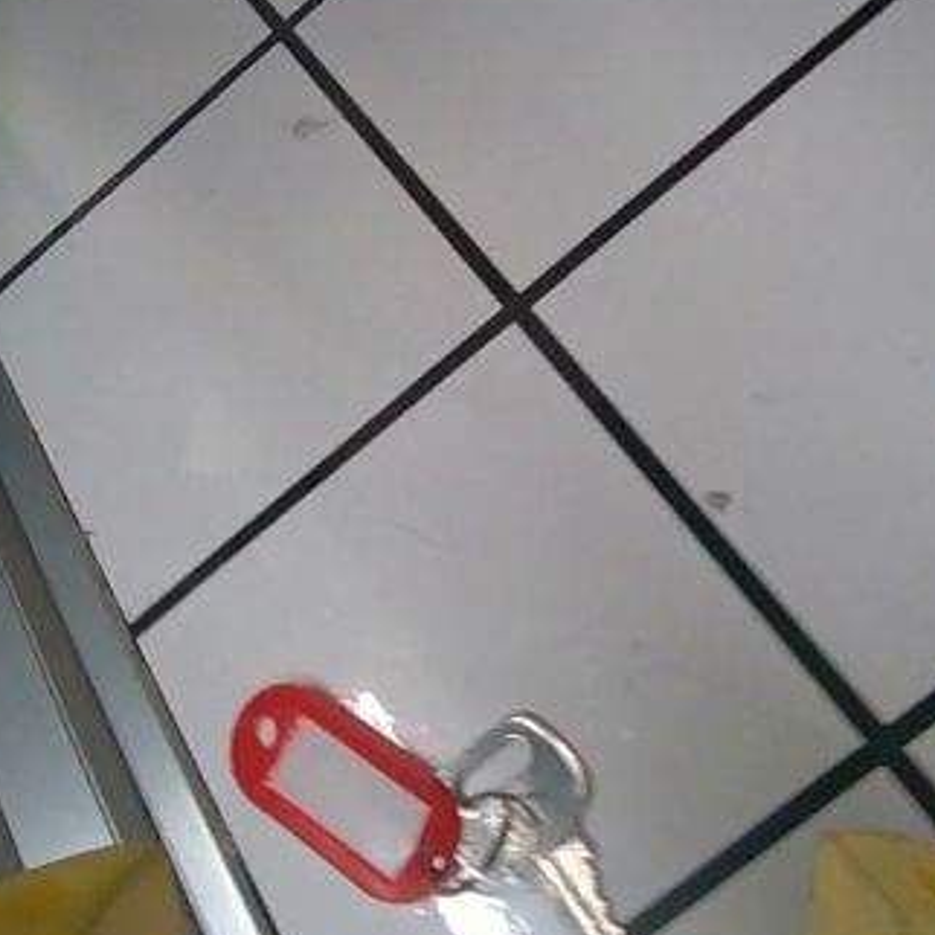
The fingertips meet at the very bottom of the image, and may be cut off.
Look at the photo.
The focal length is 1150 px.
Question: Can you confirm the jaws are lined up with the red tag at column 346, row 791 to within 0.04 metres?
Answer: No.

Question: In the left-right direction, how far is the grey rail at column 1, row 672 from the fingers in metres?
Answer: left: 0.097

Question: Please report the left/right offset of the silver key at column 588, row 913 from the gripper. I need it in metres.
Answer: right: 0.017

Question: wrist view, fingers at the silver key at column 588, row 913, up or down?
Answer: down

